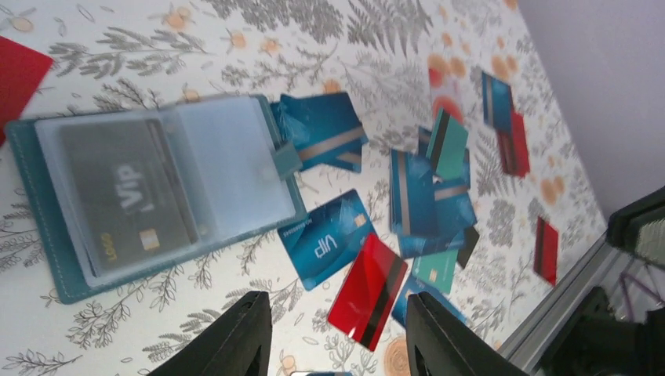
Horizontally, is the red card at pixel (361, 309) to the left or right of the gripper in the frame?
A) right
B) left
A) right
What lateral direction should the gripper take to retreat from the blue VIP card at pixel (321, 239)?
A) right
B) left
A) right
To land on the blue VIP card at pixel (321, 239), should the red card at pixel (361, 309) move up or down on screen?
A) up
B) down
A) up
